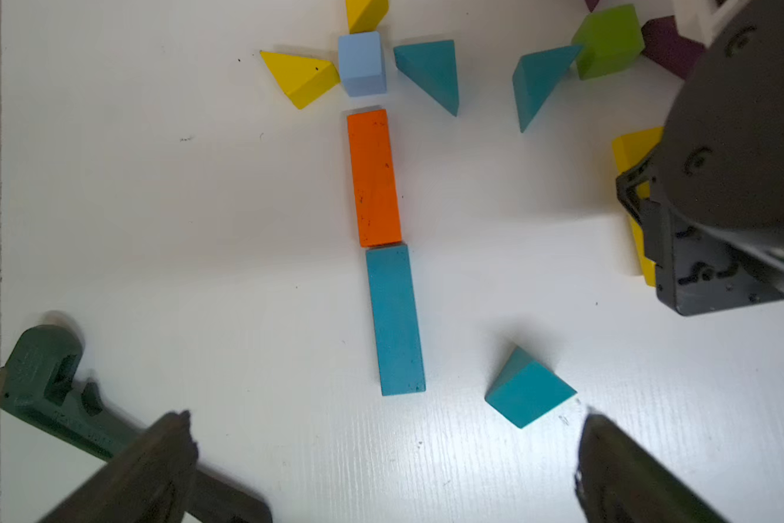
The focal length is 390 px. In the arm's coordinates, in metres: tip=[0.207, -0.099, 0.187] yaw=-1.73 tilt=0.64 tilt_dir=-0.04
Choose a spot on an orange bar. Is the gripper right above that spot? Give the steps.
Orange bar: at (368, 128)
Where the gripper would land: (406, 337)
Error right in the picture ≈ -0.026 m
Error up in the picture ≈ 0.134 m
Picture right, in the arm's axes = (cos(yaw), sin(yaw)) = (cos(-1.73), sin(-1.73)) = (-0.159, -0.987)
Picture up, in the arm's axes = (-sin(yaw), cos(yaw)) = (0.987, -0.159)
Move = error right × picture right + error up × picture up = -0.026 × (-0.159, -0.987) + 0.134 × (0.987, -0.159) = (0.136, 0.004) m
Goal = tip + move = (0.207, -0.099) + (0.136, 0.004) = (0.343, -0.095) m
Distance to move = √(0.136² + 0.004²) = 0.136 m
Lined up (within 0.02 m)? 0.136 ≥ 0.02, so no
